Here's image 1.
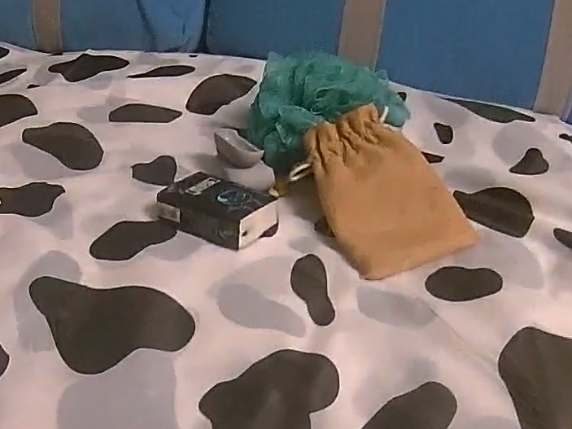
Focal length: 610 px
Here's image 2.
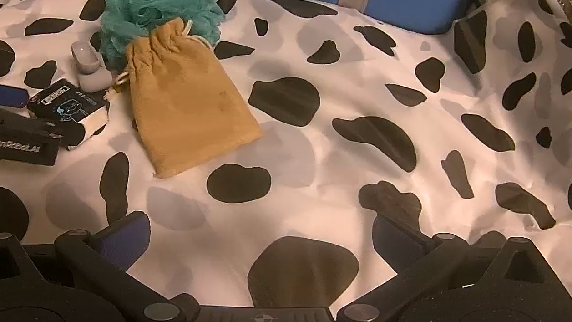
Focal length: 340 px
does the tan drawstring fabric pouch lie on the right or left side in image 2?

left

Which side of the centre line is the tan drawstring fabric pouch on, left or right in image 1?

right

